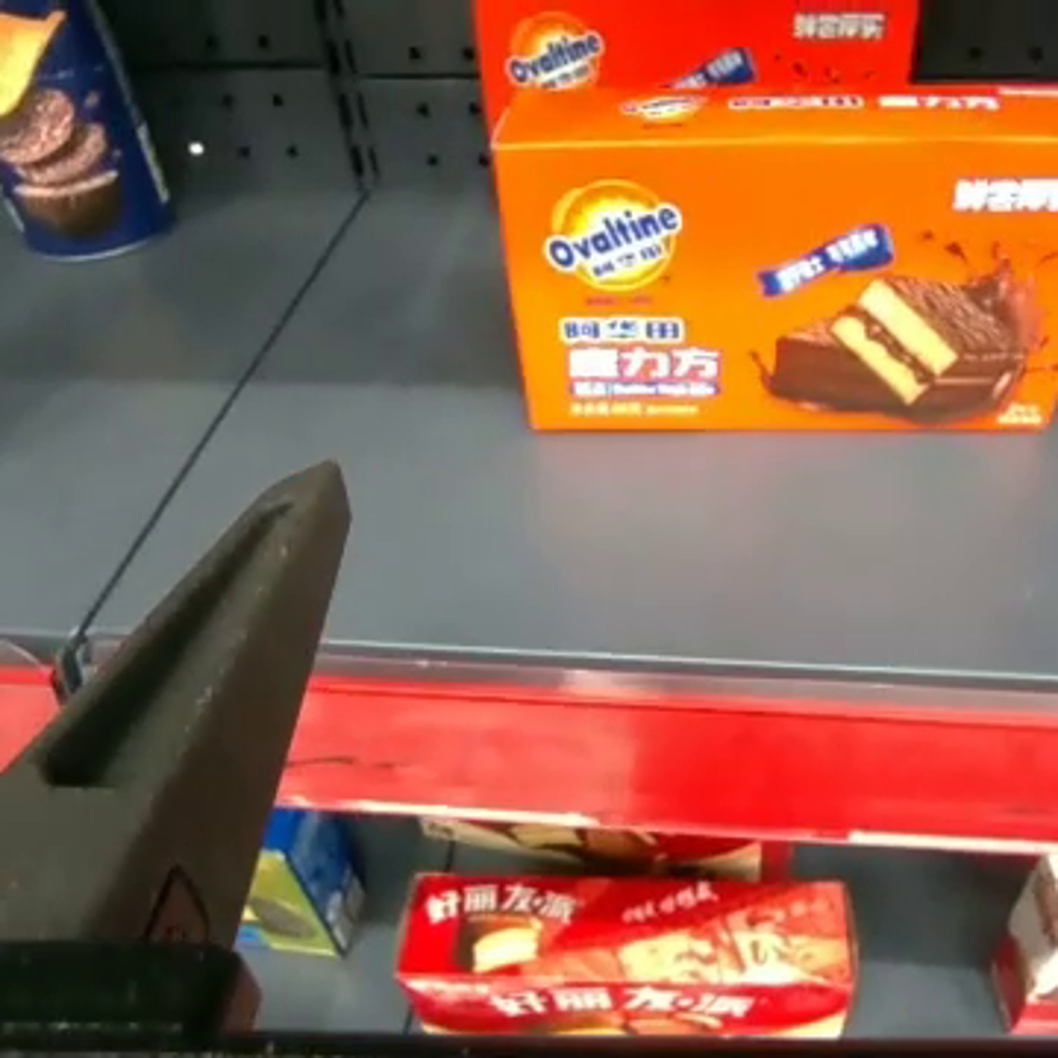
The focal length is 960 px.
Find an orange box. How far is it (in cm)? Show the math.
Pixel: (806, 263)
Opposite edges: (815, 94), (821, 426)
Apparent span = sqrt((821 - 815)^2 + (426 - 94)^2) = 332 px
Physical span ≈ 9.8 cm
Distance = focal length * physical span / apparent span = 960 * 9.8 / 332 = 28.3 cm
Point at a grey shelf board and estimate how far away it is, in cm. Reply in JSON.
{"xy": [865, 556], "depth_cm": 27.3}
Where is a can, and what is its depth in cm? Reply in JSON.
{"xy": [22, 54], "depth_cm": 36.2}
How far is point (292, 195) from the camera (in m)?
0.46
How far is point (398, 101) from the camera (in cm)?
42.9
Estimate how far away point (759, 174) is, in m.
0.25
